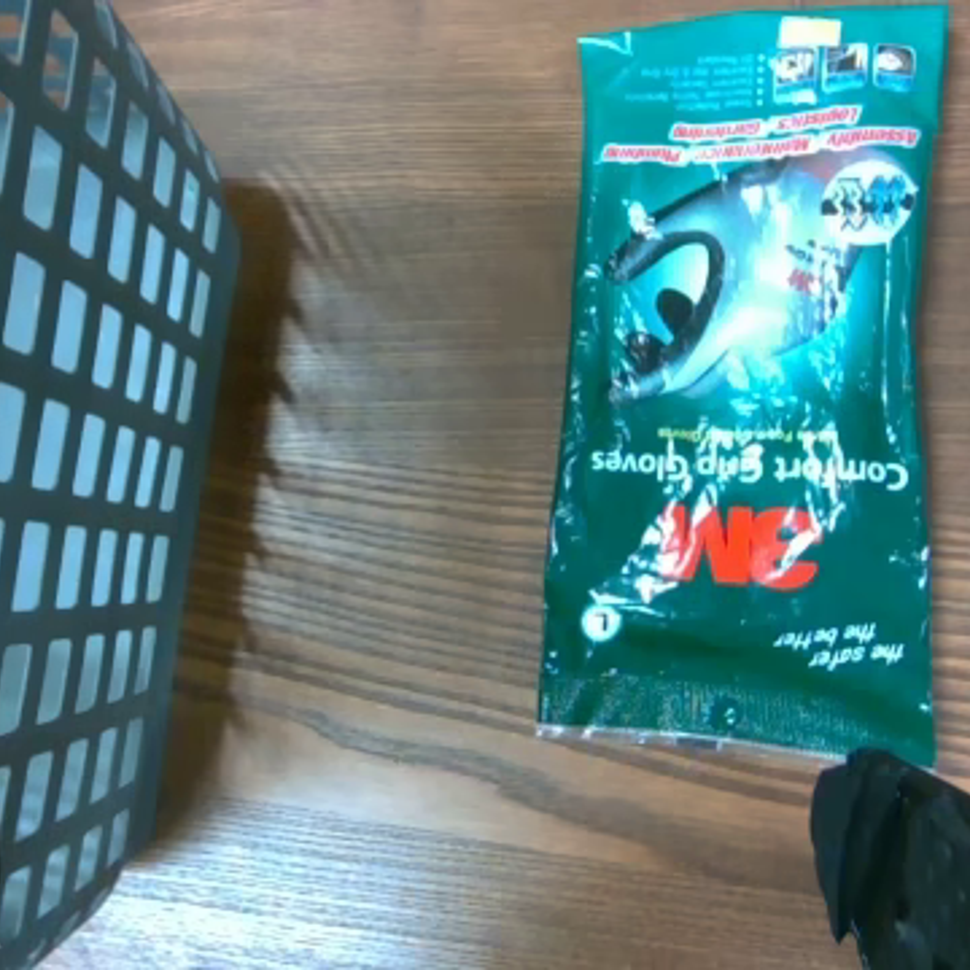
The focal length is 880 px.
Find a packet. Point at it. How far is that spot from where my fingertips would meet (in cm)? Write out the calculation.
Where the fingertips would meet: pixel (407, 797), depth ≈ 9.5 cm
Packet: pixel (742, 529), depth ≈ 33.2 cm
Forward = object depth - fingertip depth = 33.2 - 9.5 = 23.7 cm
Right of the fingertips ≈ 12.5 cm
Down from the fingertips ≈ -1.8 cm
Distance = sqrt(forward^2 + right^2 + down^2) = sqrt(23.7^2 + 12.5^2 + (-1.8)^2) = 26.9 cm
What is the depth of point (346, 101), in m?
0.416
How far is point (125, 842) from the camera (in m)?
0.354
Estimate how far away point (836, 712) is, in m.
0.317
